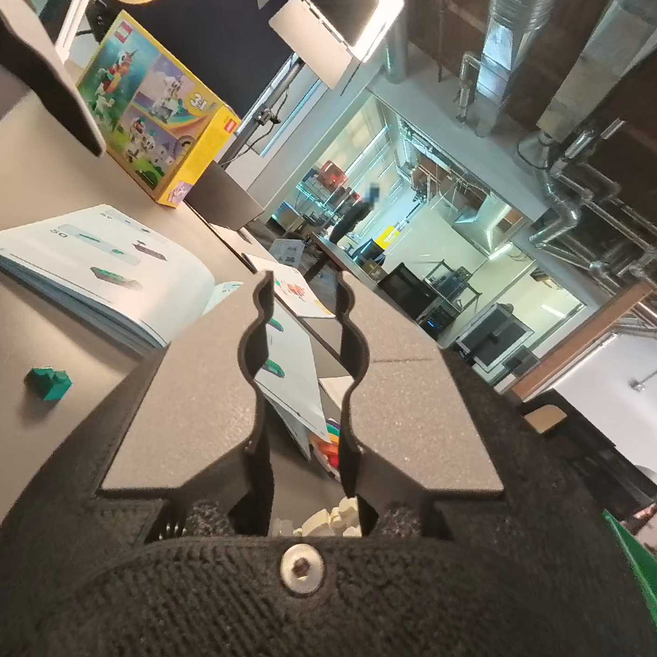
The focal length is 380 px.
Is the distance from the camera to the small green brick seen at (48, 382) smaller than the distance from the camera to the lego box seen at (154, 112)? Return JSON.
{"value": true}
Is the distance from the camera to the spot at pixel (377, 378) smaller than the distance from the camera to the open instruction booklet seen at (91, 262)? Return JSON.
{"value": true}
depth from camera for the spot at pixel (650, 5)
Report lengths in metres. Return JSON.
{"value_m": 2.060}
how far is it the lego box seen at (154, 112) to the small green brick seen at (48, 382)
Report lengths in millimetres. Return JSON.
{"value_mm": 402}
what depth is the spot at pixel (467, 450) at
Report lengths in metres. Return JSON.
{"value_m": 0.073}
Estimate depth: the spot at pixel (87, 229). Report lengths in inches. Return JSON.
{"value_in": 10.5}
